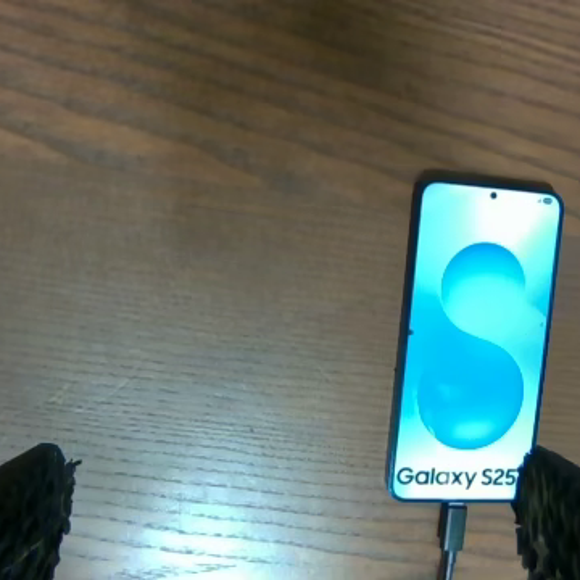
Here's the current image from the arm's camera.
Query: Tell me the sideways distance I'd have to cover to line up with the phone located at 485,224. (Unit: millimetres) Digits only. Count right as positive.
Result: 90
Query: In the direction the gripper is pointing, how far off is the phone located at 485,224 (millimetres)? Digits only.
Result: 169
